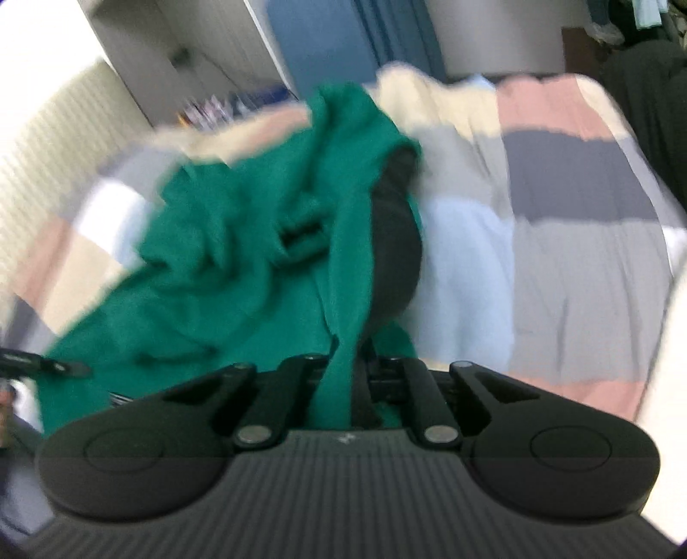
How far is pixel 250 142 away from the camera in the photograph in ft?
2.29

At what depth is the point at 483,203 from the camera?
303 millimetres

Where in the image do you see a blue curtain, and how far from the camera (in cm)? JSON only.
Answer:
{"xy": [335, 38], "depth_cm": 100.5}

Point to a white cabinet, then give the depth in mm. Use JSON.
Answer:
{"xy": [171, 59], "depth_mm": 1063}

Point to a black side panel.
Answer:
[395,254]

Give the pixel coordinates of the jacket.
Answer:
(241,267)

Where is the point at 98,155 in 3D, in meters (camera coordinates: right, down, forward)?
(-0.887, -0.413, 0.820)

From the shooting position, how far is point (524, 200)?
1.005 ft

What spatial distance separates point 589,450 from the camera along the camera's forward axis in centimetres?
4.0

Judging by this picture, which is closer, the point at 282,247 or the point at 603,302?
the point at 603,302

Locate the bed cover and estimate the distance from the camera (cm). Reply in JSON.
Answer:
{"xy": [558, 240], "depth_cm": 26.0}

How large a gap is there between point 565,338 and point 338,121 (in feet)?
1.28

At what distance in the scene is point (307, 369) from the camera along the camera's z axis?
0.294ft

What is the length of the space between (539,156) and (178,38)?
159.2cm

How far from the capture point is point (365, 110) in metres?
0.42

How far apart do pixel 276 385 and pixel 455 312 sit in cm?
20.1

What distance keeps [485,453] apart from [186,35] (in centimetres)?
169.8

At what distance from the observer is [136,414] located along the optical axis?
5.2cm

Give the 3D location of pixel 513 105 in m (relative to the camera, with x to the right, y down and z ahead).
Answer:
(0.258, -0.263, 0.410)

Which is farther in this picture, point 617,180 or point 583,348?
point 617,180

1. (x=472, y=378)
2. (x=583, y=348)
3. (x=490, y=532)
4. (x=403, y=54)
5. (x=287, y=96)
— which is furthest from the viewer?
(x=403, y=54)

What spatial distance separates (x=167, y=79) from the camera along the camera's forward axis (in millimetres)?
1080
